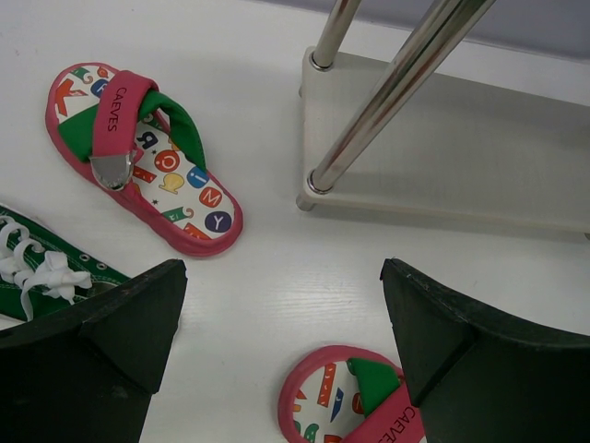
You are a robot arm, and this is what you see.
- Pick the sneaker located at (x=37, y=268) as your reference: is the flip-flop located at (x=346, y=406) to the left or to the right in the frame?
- Right.
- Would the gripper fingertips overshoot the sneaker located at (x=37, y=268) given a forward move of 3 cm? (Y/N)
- N.
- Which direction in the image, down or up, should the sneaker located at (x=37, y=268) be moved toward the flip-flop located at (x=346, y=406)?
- Down.
